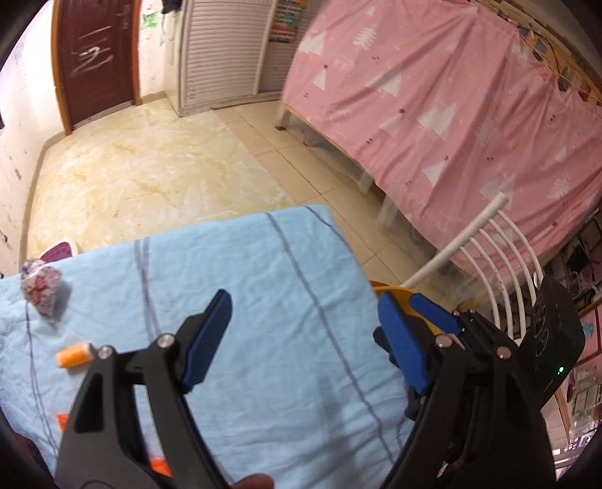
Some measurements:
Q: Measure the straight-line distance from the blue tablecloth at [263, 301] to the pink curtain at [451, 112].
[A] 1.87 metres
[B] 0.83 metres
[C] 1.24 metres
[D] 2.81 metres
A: C
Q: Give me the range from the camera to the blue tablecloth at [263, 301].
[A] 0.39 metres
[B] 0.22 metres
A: B
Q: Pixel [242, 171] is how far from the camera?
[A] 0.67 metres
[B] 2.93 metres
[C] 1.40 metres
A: C
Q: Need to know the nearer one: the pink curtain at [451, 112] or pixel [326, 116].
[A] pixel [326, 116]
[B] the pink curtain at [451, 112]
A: B
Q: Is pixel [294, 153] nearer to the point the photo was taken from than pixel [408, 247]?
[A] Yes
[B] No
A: B
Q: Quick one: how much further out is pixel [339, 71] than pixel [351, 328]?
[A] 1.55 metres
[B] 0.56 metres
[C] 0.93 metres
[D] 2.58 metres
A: C
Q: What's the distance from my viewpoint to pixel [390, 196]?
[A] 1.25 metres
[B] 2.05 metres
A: A
